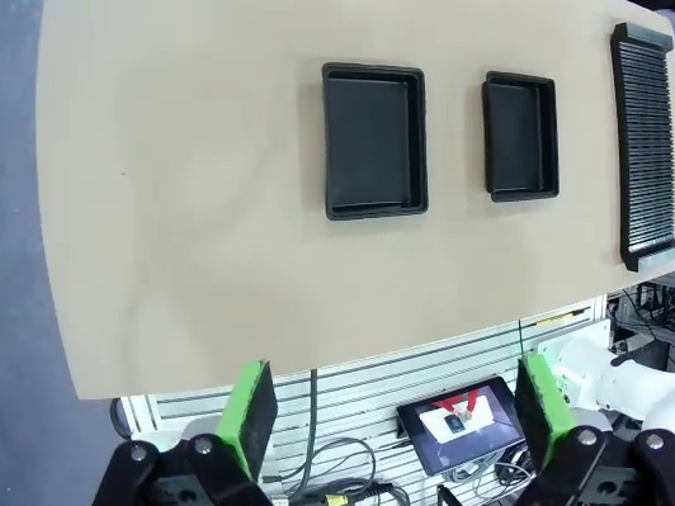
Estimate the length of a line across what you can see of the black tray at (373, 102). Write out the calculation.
Real span ≈ 18.9 cm
Edge pixels: (373, 66), (377, 216)
Span in pixels = √((377 - 373)² + (216 - 66)²) = 150 px
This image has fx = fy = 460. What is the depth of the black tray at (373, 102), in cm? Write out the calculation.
Distance = focal length · real span / span in pixels = 460 · 18.9 / 150 = 58.0 cm
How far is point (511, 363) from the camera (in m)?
0.928
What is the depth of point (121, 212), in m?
0.461
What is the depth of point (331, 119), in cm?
55.6
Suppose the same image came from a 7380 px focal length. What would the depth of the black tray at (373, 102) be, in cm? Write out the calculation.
Distance = focal length · real span / span in pixels = 7380 · 18.9 / 150 = 929.9 cm
